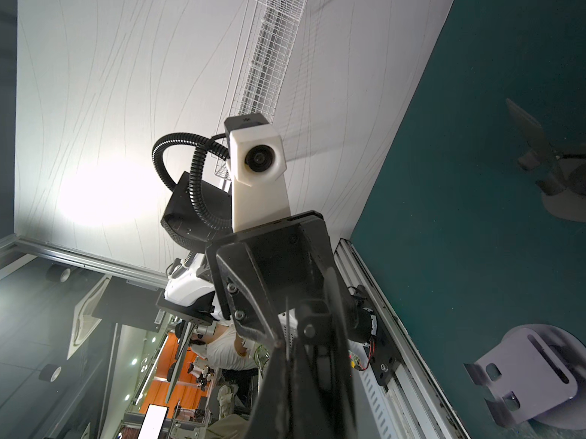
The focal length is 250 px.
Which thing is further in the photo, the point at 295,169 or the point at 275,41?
the point at 295,169

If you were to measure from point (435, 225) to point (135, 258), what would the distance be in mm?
835

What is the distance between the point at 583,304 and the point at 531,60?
0.31 meters

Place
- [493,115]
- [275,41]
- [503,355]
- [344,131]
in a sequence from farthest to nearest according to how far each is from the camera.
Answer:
[344,131] → [275,41] → [493,115] → [503,355]

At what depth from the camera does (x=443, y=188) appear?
0.45 meters

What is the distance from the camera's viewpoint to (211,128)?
0.66 meters

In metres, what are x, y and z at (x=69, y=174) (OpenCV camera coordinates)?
(-0.635, -0.120, 0.690)

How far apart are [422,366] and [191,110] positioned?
70.5 cm

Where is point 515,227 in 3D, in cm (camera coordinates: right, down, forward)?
(27.3, 0.9, 32.0)

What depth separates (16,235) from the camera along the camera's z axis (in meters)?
0.75

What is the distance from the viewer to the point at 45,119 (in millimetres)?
636

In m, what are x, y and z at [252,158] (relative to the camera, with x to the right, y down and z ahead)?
(-0.028, -0.039, 0.171)

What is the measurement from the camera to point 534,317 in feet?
0.91

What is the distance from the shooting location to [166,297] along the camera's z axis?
0.49m

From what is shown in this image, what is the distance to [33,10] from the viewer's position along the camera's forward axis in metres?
0.55

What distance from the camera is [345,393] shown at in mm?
76

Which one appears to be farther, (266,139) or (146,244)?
(146,244)

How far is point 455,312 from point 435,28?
2.000 feet

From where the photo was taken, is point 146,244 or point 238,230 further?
point 146,244

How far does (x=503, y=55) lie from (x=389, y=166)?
0.913ft

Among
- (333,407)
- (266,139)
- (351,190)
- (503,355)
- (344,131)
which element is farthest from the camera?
(351,190)

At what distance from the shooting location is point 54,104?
2.045 ft

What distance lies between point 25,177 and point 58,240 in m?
0.19
